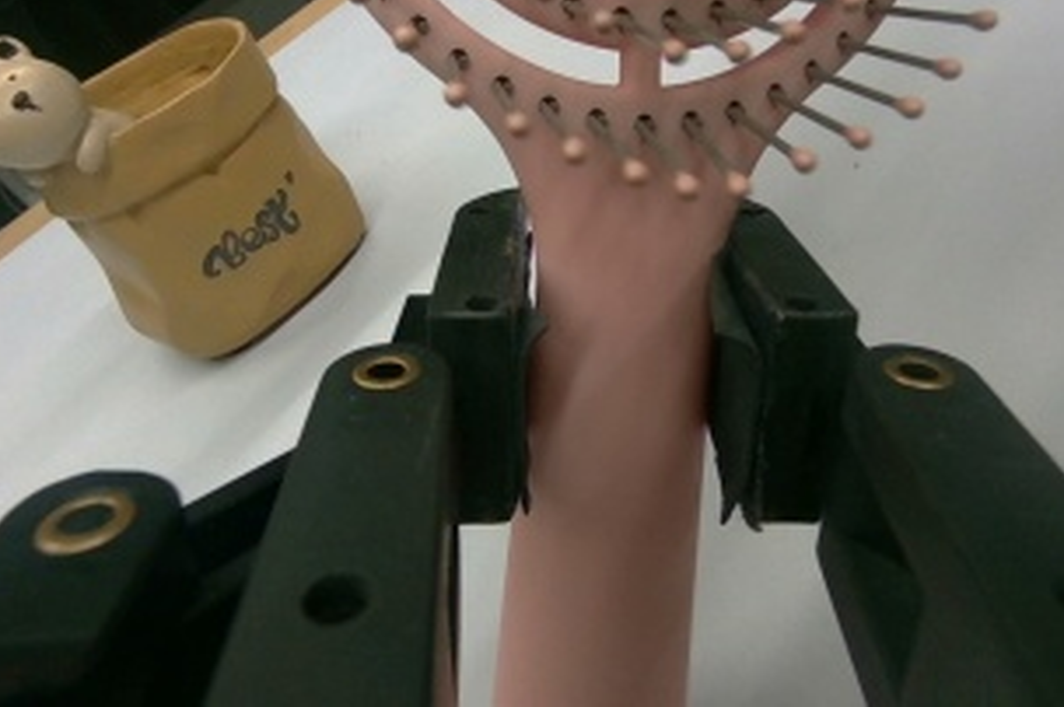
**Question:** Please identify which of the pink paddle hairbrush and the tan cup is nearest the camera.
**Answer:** The pink paddle hairbrush.

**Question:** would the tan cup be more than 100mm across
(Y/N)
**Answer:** N.

